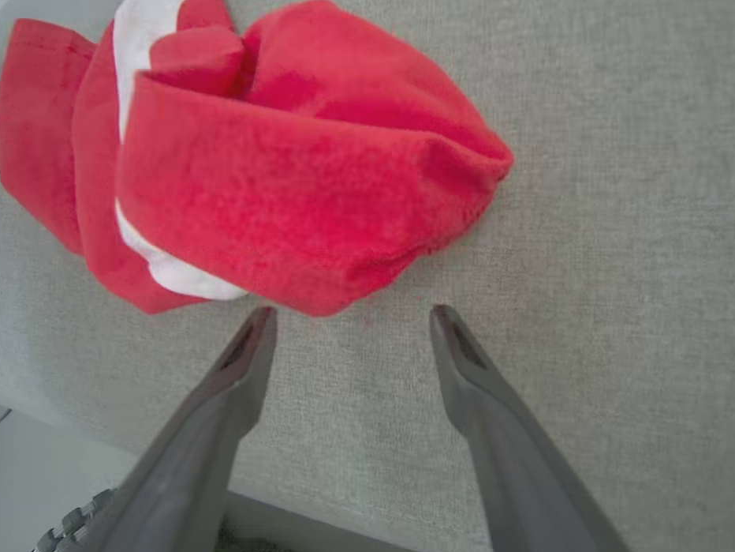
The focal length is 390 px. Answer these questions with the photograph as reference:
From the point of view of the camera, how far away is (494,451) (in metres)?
0.068

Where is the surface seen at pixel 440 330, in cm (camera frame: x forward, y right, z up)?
(9.6, 1.8, -1.3)

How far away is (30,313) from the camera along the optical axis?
0.237 meters

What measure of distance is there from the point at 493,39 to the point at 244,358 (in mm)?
147

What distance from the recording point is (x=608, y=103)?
0.425 feet

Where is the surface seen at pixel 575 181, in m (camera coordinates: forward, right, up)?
(0.130, 0.070, 0.032)

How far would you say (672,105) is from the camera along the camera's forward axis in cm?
12.3

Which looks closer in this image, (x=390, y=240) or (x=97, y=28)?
(x=390, y=240)

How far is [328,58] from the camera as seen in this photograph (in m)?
0.106

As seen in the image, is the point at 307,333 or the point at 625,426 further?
the point at 307,333

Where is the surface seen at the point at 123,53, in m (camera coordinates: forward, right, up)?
(0.181, -0.118, 0.107)

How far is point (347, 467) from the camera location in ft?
0.479

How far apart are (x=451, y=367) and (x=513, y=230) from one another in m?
0.069

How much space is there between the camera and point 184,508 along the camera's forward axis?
5.7 centimetres

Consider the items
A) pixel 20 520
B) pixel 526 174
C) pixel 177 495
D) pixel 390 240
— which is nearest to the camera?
pixel 177 495

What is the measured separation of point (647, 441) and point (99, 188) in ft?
0.706

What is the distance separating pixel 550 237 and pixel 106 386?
226 mm

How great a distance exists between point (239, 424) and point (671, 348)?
0.398 feet

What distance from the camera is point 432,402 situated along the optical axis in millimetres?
134

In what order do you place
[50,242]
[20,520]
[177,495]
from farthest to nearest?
[20,520]
[50,242]
[177,495]

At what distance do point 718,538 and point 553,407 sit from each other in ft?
0.183

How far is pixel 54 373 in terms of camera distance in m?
0.224

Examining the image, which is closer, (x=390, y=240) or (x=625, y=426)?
(x=390, y=240)
